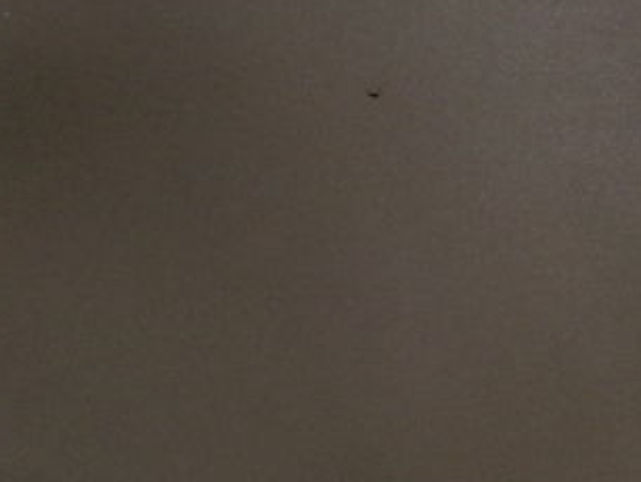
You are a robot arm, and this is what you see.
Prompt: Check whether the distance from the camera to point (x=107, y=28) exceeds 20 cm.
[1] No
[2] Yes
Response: 2

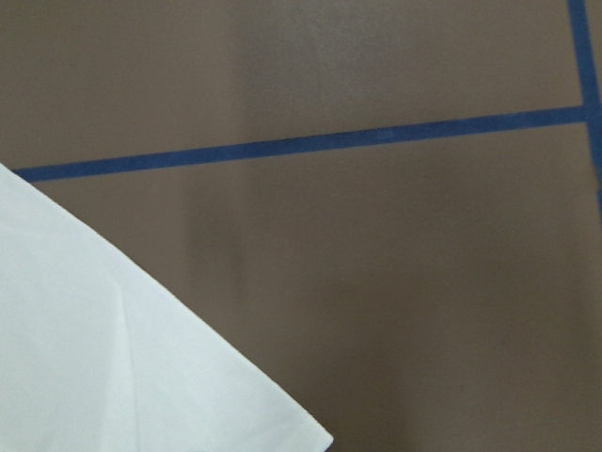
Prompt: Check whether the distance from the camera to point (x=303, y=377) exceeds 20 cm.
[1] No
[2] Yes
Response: 2

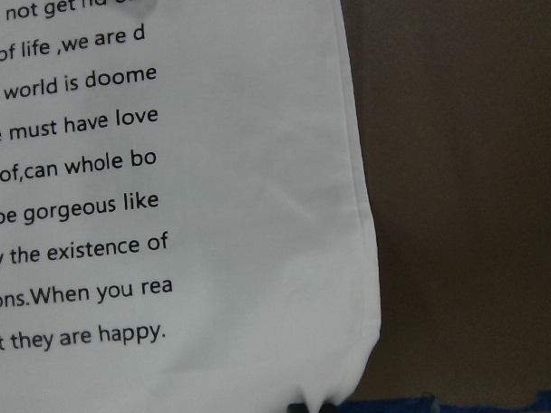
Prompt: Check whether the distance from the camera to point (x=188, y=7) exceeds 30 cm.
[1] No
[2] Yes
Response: 1

